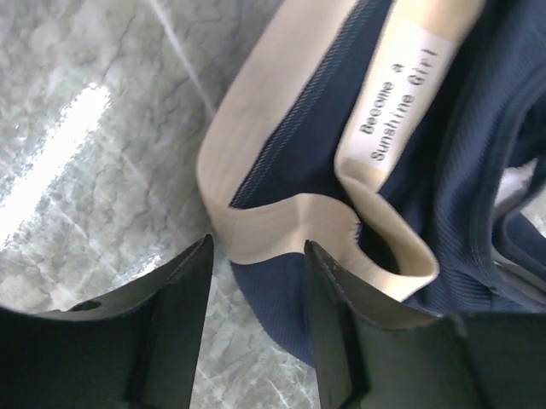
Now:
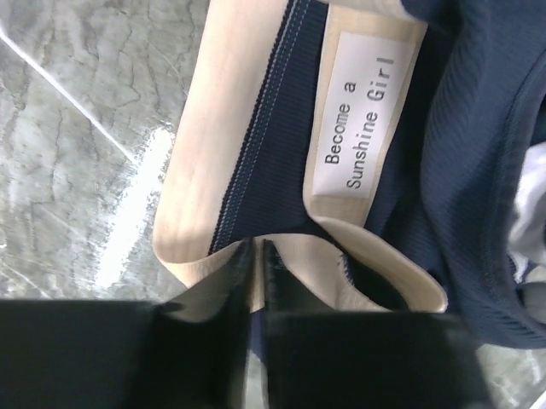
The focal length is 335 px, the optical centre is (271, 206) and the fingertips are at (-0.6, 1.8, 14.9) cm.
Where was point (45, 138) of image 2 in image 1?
[110, 31]
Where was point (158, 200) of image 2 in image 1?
[206, 128]
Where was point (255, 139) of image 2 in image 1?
[313, 92]
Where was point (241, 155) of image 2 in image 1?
[296, 103]
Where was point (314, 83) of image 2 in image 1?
[369, 56]
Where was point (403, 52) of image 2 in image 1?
[446, 49]
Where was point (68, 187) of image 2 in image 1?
[119, 91]
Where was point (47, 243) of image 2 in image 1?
[75, 147]
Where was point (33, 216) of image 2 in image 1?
[69, 113]
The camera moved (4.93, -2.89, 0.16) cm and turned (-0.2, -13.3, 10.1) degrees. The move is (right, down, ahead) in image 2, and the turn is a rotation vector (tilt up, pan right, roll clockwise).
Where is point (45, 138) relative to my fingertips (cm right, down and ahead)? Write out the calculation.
In image 1: (110, 31)
Lens distortion: small
Corrected for the turn = (110, 31) rotated by (0.2, 13.3, -10.1) degrees = (172, 67)
Disparity in x = 172 - 45 = 127 px
Pixels from centre = 172 - 271 = -99 px
Depth = (focal length * move right - pixels from centre * move ahead) / disparity = (335 * 4.93 - (-99) * 0.16) / 127 = (1651.55 - (-15.84)) / 127 = 1667.39 / 127 = 13.1 cm
Right of the camera: about -9.0 cm
Down from the camera: about -2.7 cm
Offset = (right, down, depth) - fingertips = (-9.0, -2.7, 13.1) - (-0.6, 1.8, 14.9) = (-8.4, -4.5, -1.8) cm
Would the fingertips close on that exact spot? no
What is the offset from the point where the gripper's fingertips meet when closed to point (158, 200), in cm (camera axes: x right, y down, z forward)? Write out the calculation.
In image 1: (206, 128)
Lens distortion: small
Corrected for the turn = (206, 128) rotated by (0.2, 13.3, -10.1) degrees = (272, 134)
Disparity in x = 272 - 158 = 114 px
Pixels from centre = 272 - 271 = 1 px
Depth = (focal length * move right - pixels from centre * move ahead) / disparity = (335 * 4.93 - 1 * 0.16) / 114 = (1651.55 - 0.16) / 114 = 1651.39 / 114 = 14.5 cm
Right of the camera = (x - centre x) * depth / focal length = (158 - 271) * 14.5 / 335 = -4.9 cm
Down from the camera = (y - centre y) * depth / focal length = (200 - 206) * 14.5 / 335 = -0.3 cm
Offset = (right, down, depth) - fingertips = (-4.9, -0.3, 14.5) - (-0.6, 1.8, 14.9) = (-4.3, -2.1, -0.4) cm
Would the fingertips close on that exact spot? maybe
